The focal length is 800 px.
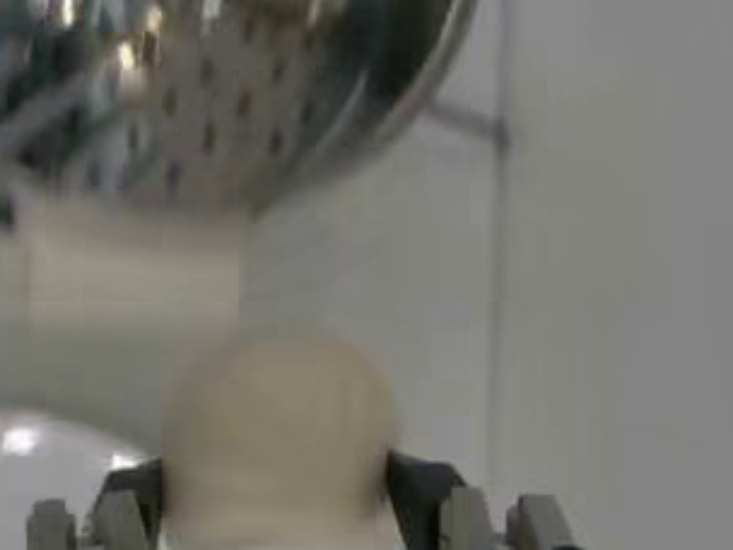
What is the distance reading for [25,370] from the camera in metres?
0.43

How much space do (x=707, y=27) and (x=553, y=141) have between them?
119mm

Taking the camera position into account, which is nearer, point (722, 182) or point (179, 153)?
point (179, 153)

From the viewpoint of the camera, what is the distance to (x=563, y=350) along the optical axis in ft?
1.82

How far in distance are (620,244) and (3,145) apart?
38.0cm

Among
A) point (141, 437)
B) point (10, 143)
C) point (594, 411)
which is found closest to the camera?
point (10, 143)

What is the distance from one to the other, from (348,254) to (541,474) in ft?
0.65

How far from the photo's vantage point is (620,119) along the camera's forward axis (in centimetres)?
54.6

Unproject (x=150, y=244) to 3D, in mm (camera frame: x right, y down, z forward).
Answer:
(-77, -11, 275)

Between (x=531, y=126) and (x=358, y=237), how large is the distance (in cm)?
16.1

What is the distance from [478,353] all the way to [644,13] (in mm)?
250

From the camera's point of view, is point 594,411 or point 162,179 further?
point 594,411

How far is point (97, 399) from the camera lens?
17.72 inches

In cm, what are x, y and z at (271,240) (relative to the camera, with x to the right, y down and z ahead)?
(-6.4, -2.3, 51.8)

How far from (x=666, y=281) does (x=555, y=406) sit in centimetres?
11.2

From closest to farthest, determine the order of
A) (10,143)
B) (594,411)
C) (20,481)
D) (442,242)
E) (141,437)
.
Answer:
(10,143), (20,481), (141,437), (594,411), (442,242)

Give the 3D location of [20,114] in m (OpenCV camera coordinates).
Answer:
(-0.140, -0.065, 0.306)

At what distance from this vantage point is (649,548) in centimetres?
48.5

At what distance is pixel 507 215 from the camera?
61.3cm

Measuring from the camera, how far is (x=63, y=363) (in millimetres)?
442

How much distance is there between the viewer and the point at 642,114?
0.53m

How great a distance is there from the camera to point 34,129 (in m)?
0.31

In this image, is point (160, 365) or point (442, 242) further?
point (442, 242)
